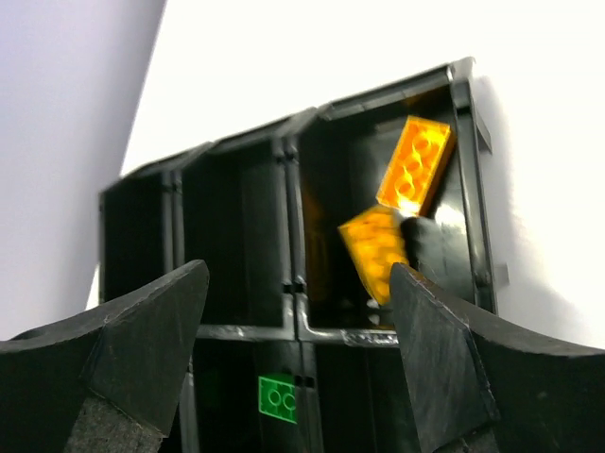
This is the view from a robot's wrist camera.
Compared with the surface at (417, 287), is the surface at (354, 48) farther from the camera? (Y/N)
Y
Compared with the surface at (518, 98), is the surface at (386, 142) farther from the camera? (Y/N)
Y
Q: distance between the surface at (386, 142) and the surface at (354, 48)? A rough figure will do.
around 9 cm
I want to know how far the surface at (346, 353) is from the camera. A rough figure will do.
around 27 cm
I need to know: is the surface at (286, 271) over 40 cm from the camera? (Y/N)
N
